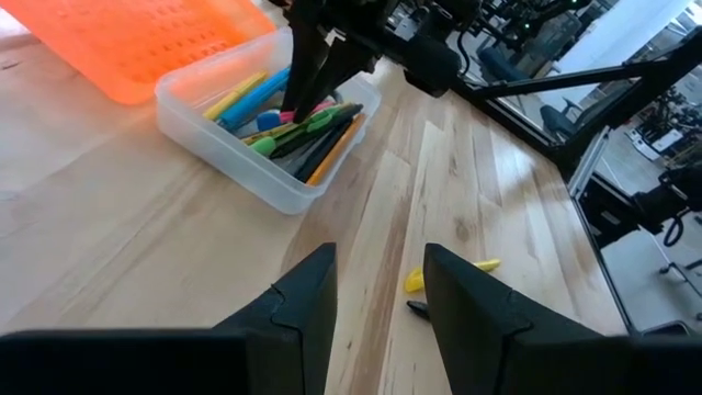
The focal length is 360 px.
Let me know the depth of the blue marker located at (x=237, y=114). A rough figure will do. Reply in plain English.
It's roughly 0.29 m from the lens.

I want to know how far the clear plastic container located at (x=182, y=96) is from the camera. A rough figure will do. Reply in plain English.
Looks like 0.27 m.

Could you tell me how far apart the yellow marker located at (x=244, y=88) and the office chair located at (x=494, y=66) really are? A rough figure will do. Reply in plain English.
Straight line: 3.47 m.

